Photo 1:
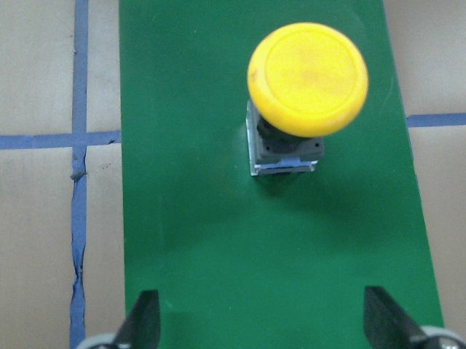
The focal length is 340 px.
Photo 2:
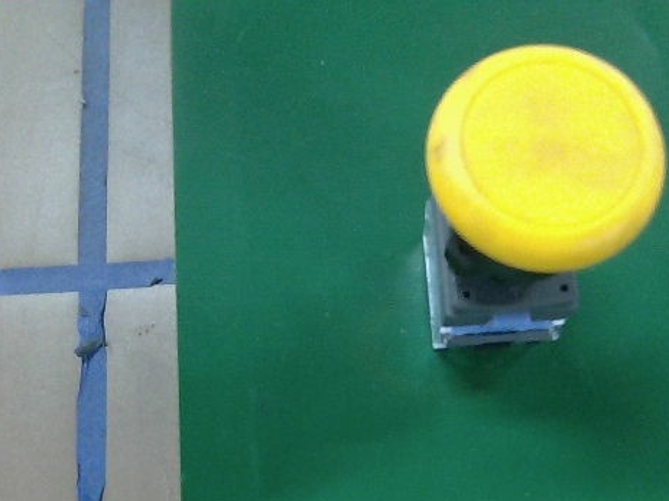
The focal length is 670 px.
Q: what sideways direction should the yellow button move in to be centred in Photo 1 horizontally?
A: left
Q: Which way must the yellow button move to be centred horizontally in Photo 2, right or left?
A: left
